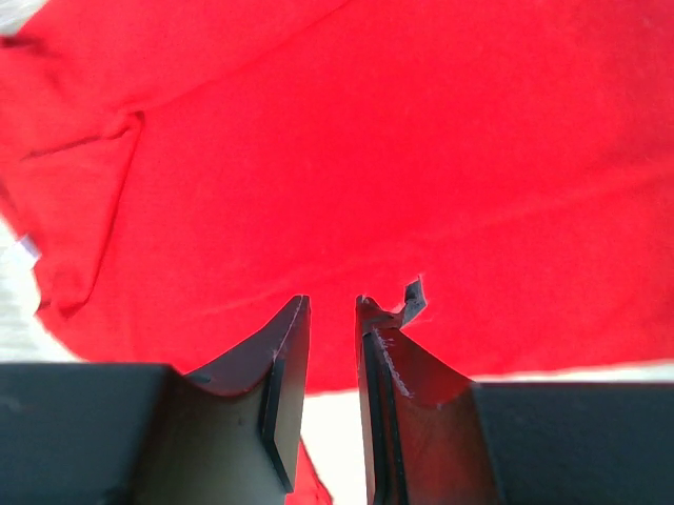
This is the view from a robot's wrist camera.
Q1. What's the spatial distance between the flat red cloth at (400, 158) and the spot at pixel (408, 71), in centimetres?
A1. 5.0 centimetres

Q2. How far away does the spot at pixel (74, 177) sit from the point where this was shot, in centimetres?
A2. 35.5 centimetres

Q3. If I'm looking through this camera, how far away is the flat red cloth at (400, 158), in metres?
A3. 0.253 metres

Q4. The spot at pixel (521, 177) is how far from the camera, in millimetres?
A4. 234 millimetres

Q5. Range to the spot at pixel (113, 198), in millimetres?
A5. 350 millimetres

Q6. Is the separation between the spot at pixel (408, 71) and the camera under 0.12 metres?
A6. no

